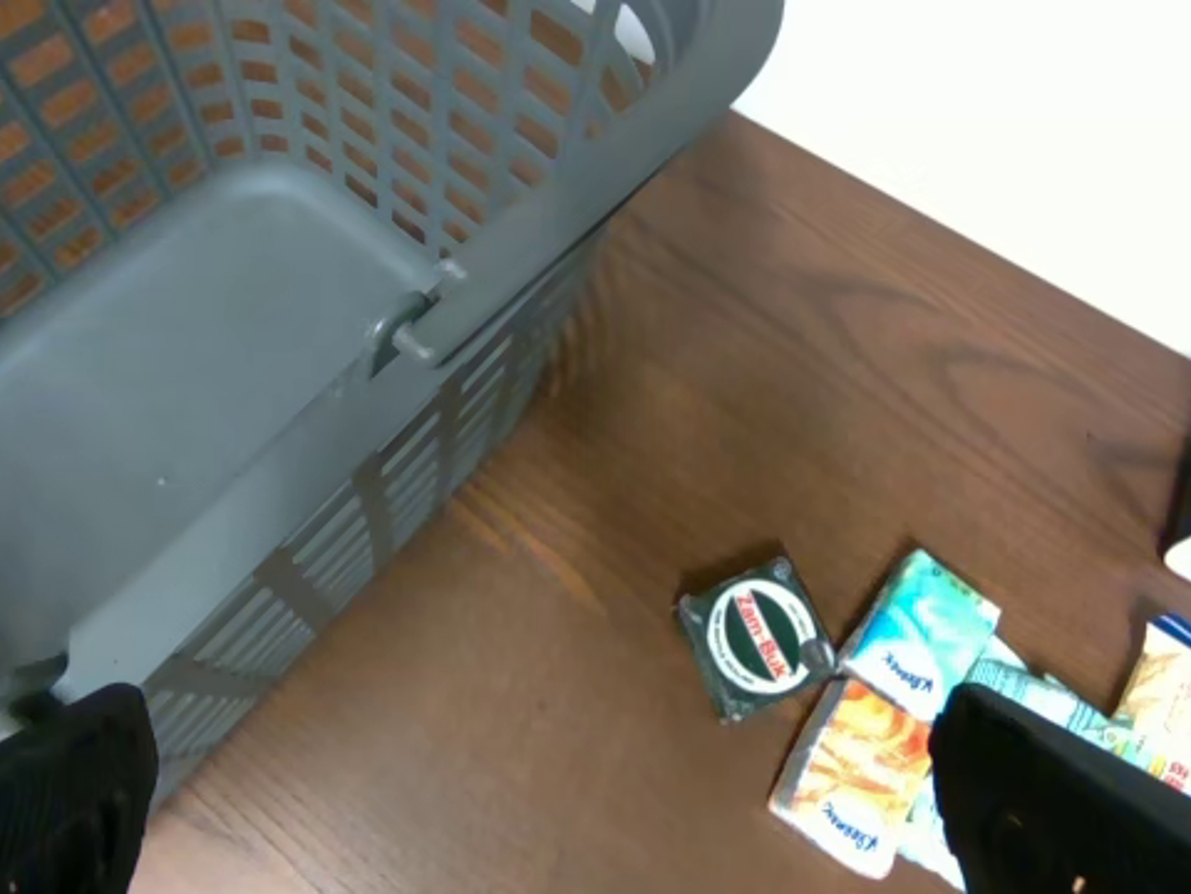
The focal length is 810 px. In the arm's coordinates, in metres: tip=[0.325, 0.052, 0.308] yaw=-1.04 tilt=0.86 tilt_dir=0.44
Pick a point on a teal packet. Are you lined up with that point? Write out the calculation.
Teal packet: pixel (919, 641)
Spot straight below the gripper: (458, 776)
Error right in the picture: about 0.224 m
Error up in the picture: about 0.065 m
Picture right, in the arm's axes = (cos(yaw), sin(yaw)) = (cos(-1.04), sin(-1.04)) = (0.506, -0.862)
Picture up, in the arm's axes = (-sin(yaw), cos(yaw)) = (0.862, 0.506)
Move = error right * picture right + error up * picture up = 0.224 * (0.506, -0.862) + 0.065 * (0.862, 0.506) = (0.169, -0.160) m
New position = tip + move = (0.325, 0.052) + (0.169, -0.160) = (0.494, -0.108) m
Length of the move = sqrt(0.169^2 + (-0.160)^2) = 0.233 m
Lined up (within 0.02 m)? 0.233 >= 0.02, so no
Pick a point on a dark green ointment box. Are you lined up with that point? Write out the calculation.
Dark green ointment box: pixel (755, 629)
Spot straight below the gripper: (458, 776)
Error right in the picture: about 0.143 m
Error up in the picture: about 0.069 m
Picture right, in the arm's axes = (cos(yaw), sin(yaw)) = (cos(-1.04), sin(-1.04)) = (0.506, -0.862)
Picture up, in the arm's axes = (-sin(yaw), cos(yaw)) = (0.862, 0.506)
Move = error right * picture right + error up * picture up = 0.143 * (0.506, -0.862) + 0.069 * (0.862, 0.506) = (0.132, -0.088) m
New position = tip + move = (0.325, 0.052) + (0.132, -0.088) = (0.457, -0.036) m
Length of the move = sqrt(0.132^2 + (-0.088)^2) = 0.159 m
Lined up (within 0.02 m)? 0.159 >= 0.02, so no
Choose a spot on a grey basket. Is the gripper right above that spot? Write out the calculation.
Grey basket: pixel (264, 199)
Spot straight below the gripper: (458, 776)
Error right in the picture: about -0.130 m
Error up in the picture: about 0.308 m
Picture right, in the arm's axes = (cos(yaw), sin(yaw)) = (cos(-1.04), sin(-1.04)) = (0.506, -0.862)
Picture up, in the arm's axes = (-sin(yaw), cos(yaw)) = (0.862, 0.506)
Move = error right * picture right + error up * picture up = -0.130 * (0.506, -0.862) + 0.308 * (0.862, 0.506) = (0.200, 0.268) m
New position = tip + move = (0.325, 0.052) + (0.200, 0.268) = (0.525, 0.320) m
Length of the move = sqrt(0.200^2 + 0.268^2) = 0.334 m
Lined up (within 0.02 m)? 0.334 >= 0.02, so no
